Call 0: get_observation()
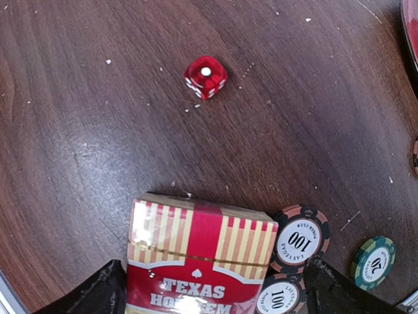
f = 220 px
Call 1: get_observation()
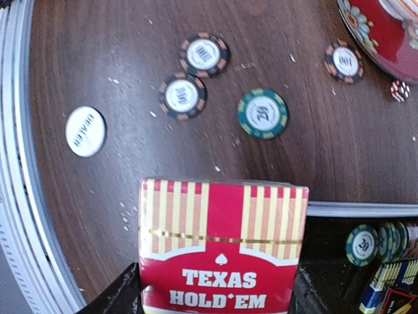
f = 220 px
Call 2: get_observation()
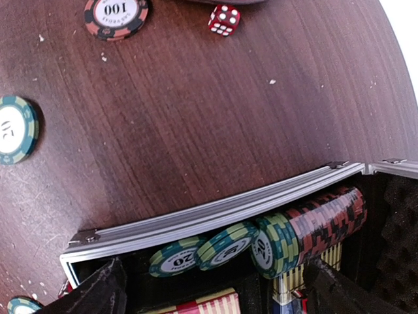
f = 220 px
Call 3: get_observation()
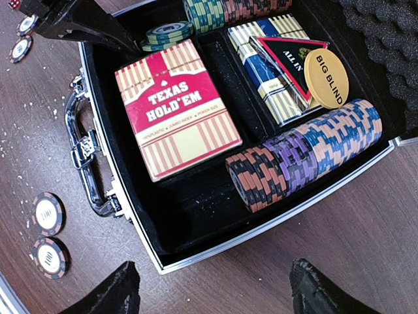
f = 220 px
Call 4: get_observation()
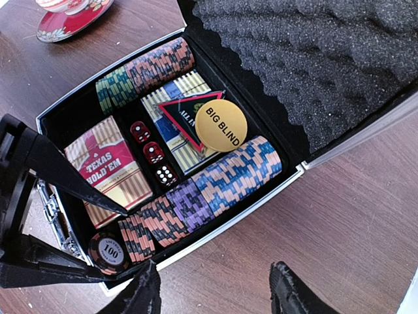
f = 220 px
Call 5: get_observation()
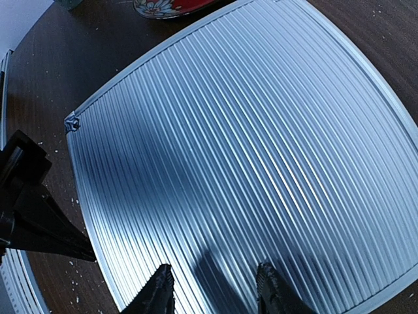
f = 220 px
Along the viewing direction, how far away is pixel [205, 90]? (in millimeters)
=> 118 mm
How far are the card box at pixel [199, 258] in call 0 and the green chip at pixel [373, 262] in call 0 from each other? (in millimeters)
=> 120 mm
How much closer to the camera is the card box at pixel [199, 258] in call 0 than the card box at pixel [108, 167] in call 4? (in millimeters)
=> 101 mm
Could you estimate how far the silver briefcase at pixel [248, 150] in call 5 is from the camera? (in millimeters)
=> 105 mm
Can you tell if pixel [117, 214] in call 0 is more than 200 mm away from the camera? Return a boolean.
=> false
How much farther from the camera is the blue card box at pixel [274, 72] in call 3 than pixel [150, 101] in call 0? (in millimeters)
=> 43 mm
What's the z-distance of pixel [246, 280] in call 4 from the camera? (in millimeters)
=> 185 mm
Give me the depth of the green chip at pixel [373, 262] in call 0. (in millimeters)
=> 110 mm
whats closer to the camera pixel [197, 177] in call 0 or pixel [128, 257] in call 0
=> pixel [128, 257] in call 0
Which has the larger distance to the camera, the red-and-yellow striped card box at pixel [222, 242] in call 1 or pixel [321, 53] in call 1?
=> pixel [321, 53] in call 1
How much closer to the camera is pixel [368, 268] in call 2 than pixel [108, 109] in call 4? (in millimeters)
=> 57 mm
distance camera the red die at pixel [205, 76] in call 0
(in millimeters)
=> 96 mm
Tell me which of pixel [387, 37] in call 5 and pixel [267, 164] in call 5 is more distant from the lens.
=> pixel [387, 37] in call 5
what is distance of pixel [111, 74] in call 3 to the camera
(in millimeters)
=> 155 mm
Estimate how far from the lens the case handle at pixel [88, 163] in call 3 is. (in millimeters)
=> 150 mm
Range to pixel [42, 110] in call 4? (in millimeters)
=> 235 mm
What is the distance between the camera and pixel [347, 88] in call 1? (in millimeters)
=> 170 mm
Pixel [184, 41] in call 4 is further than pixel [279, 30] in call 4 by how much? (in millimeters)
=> 100 mm
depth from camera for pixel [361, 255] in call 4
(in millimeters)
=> 189 mm
